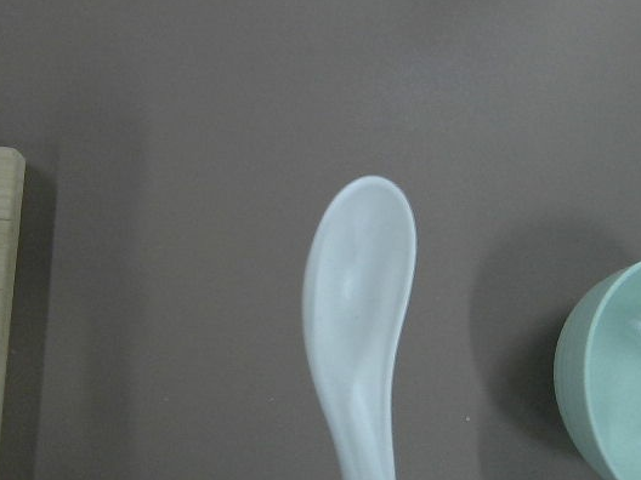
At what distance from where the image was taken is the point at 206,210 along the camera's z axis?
28.9cm

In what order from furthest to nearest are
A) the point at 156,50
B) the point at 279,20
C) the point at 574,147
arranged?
the point at 574,147
the point at 279,20
the point at 156,50

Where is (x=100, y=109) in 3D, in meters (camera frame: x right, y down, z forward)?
(-0.110, -0.065, 0.283)

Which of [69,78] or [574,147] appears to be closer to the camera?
[69,78]

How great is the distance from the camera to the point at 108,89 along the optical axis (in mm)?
286

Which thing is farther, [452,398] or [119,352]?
[452,398]

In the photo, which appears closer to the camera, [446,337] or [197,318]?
[197,318]

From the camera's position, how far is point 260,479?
27.4 cm

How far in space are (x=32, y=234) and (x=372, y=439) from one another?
19.5 cm

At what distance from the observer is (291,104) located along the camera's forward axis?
0.310 metres

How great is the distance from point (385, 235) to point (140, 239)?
120 mm

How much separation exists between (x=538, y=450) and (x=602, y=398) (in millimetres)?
49

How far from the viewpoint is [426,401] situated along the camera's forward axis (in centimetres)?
30.2

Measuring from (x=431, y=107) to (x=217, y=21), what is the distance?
13.1 cm

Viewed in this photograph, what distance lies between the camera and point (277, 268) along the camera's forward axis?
29.3cm

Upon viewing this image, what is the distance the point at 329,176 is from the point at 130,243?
10.9cm

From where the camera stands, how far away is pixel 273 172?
0.301m

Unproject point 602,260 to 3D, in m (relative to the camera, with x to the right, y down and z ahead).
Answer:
(0.175, 0.012, 0.347)

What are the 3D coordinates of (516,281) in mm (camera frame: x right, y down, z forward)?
(115, 25, 328)

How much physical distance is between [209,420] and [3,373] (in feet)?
0.301

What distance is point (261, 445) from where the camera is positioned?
0.276 m

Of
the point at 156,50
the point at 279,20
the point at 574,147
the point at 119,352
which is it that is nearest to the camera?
the point at 119,352

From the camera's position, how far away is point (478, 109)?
34.1 centimetres
